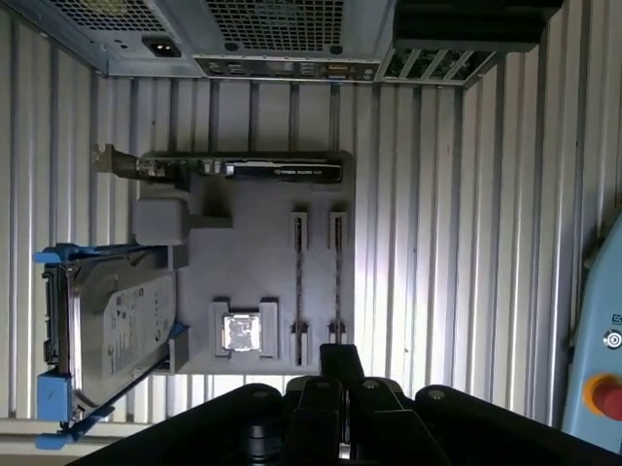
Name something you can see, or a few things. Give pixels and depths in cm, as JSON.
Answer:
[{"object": "gray fixture", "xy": [254, 252], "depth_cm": 36.6}, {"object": "expansion card", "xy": [243, 170], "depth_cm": 29.3}, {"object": "CPU", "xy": [241, 332], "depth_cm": 35.9}]

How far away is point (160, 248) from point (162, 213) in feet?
0.384

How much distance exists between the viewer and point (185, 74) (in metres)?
0.361

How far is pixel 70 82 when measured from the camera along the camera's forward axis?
1.217 feet

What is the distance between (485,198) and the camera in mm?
369

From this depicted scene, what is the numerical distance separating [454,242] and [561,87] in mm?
179

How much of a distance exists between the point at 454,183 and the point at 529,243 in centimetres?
9.3

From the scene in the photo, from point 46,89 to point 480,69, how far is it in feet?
1.328

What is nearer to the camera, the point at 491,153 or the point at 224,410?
the point at 224,410

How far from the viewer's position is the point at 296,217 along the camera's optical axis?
344 millimetres

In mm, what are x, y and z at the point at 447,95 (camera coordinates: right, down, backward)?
(130, -136, -366)

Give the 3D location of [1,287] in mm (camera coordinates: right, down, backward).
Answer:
(-310, 51, -379)

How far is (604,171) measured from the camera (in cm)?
36.7

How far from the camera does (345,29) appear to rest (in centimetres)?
26.5

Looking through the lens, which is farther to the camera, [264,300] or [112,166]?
[264,300]

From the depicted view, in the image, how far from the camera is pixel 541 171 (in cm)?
36.8

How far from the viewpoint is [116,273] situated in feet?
0.869

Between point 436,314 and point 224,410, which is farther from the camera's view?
point 436,314
